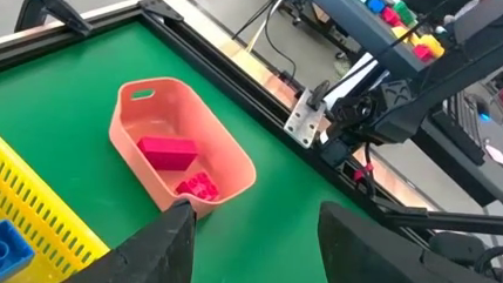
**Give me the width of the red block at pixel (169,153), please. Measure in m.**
Around 0.034 meters, I'd say.

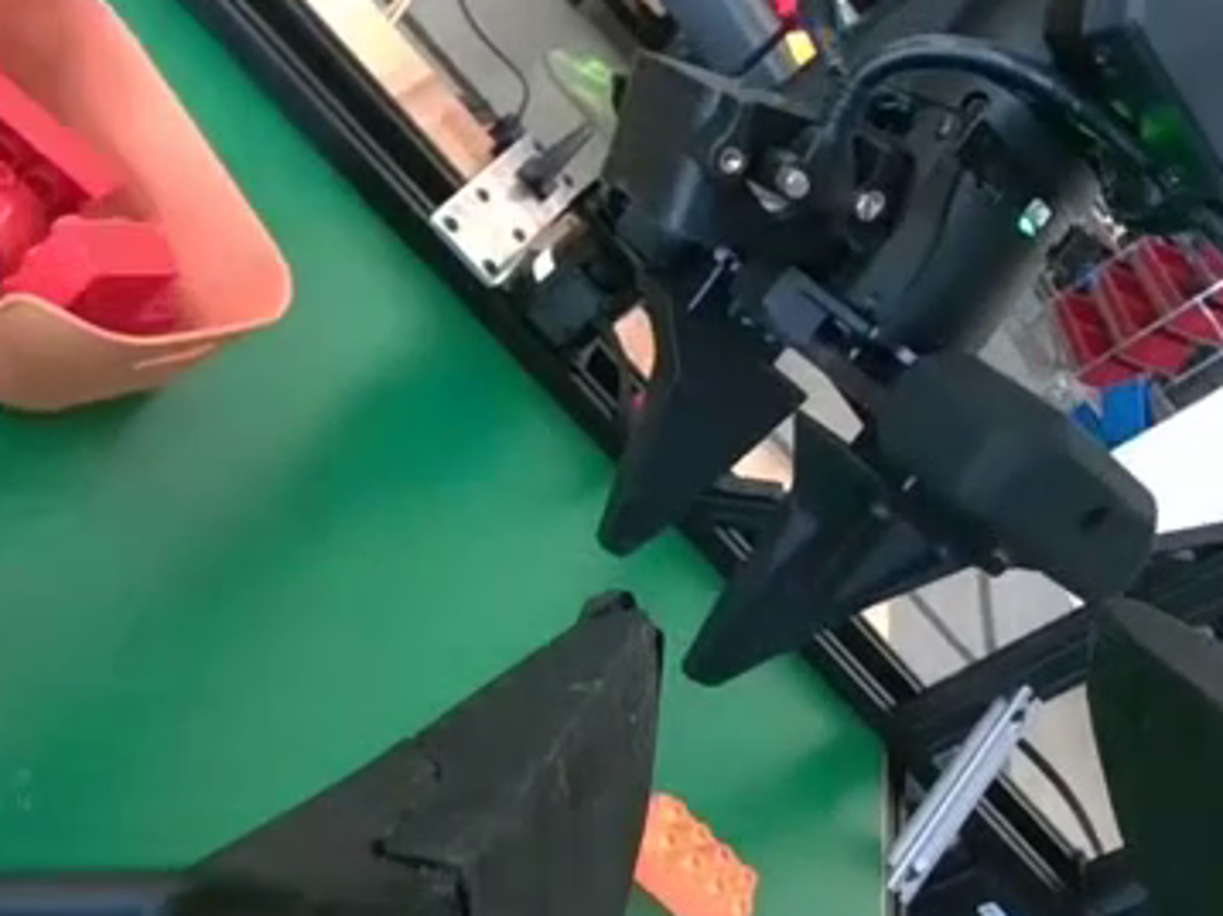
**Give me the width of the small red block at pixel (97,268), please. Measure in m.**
Around 0.031 meters, I'd say.

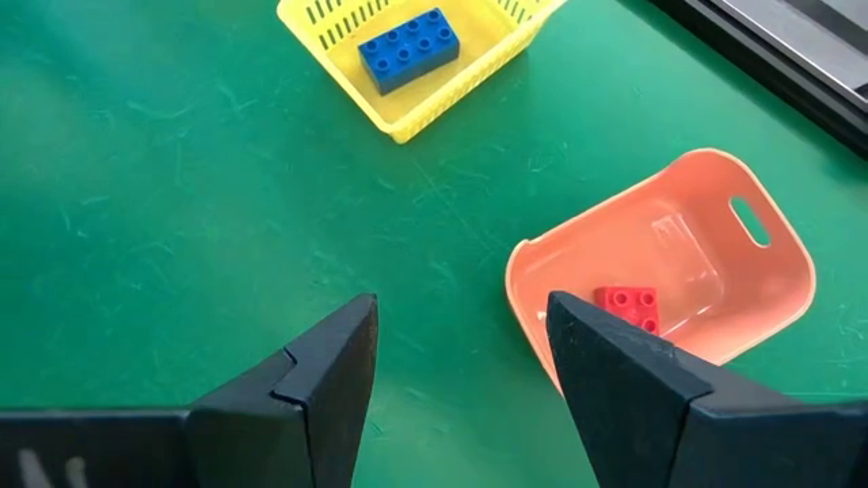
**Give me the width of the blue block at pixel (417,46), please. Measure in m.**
Around 0.035 meters, I'd say.

